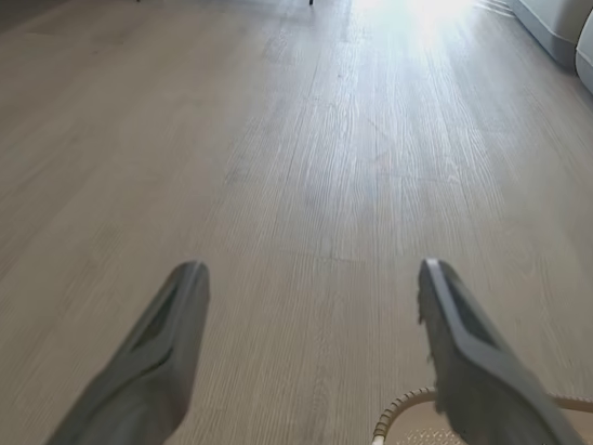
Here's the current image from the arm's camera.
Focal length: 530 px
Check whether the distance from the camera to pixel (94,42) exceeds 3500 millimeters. no
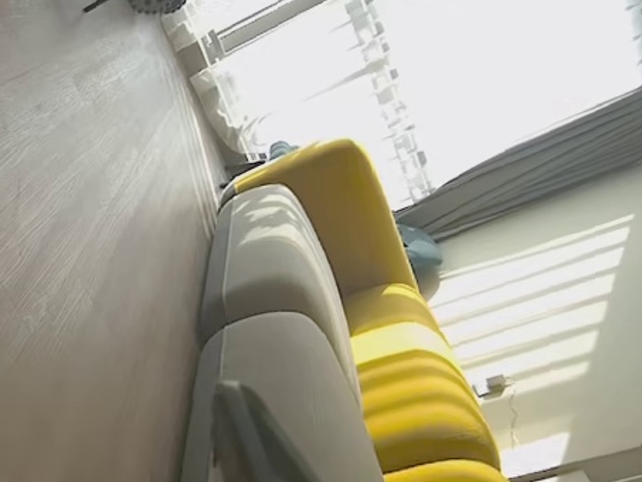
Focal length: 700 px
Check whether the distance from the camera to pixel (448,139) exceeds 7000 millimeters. no
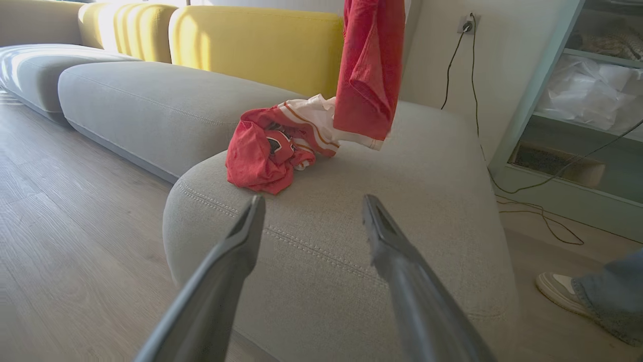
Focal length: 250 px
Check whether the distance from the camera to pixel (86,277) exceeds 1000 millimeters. no
